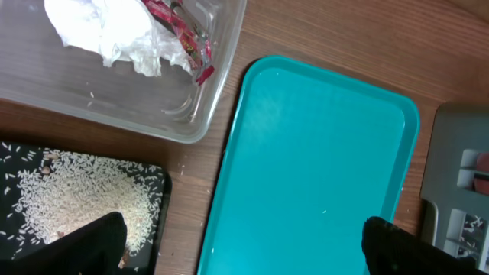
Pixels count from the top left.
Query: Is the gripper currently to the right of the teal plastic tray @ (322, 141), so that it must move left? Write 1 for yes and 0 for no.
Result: 0
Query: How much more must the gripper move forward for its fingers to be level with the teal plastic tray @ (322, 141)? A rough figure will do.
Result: about 27 centimetres
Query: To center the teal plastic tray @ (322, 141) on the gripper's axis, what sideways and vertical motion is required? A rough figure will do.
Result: 12 centimetres right, 10 centimetres down
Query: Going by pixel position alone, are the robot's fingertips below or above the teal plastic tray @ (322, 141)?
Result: below
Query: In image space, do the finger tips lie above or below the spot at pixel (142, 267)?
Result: above
